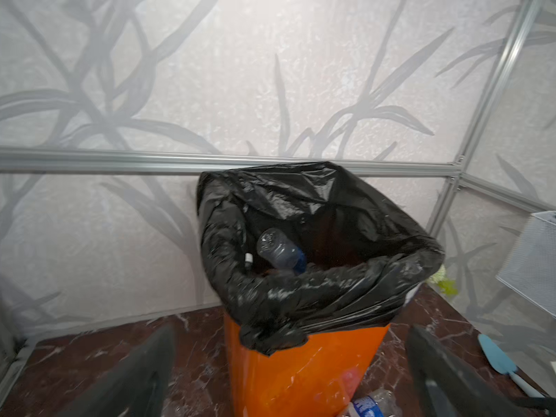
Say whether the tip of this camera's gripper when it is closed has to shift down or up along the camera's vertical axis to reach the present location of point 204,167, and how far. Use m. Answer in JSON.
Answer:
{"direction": "up", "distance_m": 0.129}

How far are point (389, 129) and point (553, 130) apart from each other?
37.4cm

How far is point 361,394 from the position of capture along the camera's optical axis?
0.497 metres

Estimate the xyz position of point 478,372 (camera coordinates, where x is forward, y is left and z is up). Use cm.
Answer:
(55.8, -50.2, -38.2)

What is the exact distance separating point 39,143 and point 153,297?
0.391m

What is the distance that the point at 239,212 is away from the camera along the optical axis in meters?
0.324

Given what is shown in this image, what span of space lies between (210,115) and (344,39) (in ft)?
1.043

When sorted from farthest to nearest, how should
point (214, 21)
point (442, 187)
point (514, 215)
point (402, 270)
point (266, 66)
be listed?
point (442, 187) → point (514, 215) → point (266, 66) → point (214, 21) → point (402, 270)

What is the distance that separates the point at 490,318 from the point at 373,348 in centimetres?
58.5

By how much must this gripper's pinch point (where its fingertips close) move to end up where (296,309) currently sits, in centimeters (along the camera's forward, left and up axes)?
(12.7, -1.4, -3.9)

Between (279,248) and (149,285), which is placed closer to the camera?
(279,248)

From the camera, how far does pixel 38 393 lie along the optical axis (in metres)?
0.462

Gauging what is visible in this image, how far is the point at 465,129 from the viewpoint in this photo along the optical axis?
2.235 ft

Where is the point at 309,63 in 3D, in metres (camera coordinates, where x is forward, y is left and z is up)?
(0.489, -0.067, 0.286)

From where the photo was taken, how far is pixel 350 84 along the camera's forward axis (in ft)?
1.746

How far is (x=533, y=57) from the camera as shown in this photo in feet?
1.807

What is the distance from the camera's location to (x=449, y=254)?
78.7 centimetres

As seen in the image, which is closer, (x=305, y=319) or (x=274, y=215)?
(x=305, y=319)

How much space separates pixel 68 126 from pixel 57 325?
44.5 centimetres

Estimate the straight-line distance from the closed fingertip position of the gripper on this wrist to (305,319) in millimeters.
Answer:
152

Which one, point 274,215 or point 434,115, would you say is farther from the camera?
point 434,115

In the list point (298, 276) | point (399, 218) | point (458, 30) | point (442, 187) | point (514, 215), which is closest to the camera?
point (298, 276)

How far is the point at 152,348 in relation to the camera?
0.277 feet

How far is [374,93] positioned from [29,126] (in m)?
0.676

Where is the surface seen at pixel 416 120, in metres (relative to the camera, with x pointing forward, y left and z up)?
(0.623, -0.381, 0.227)

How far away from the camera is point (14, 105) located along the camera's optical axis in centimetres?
38.9

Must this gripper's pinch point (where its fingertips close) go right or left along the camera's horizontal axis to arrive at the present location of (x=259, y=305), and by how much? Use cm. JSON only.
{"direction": "left", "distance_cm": 2.0}
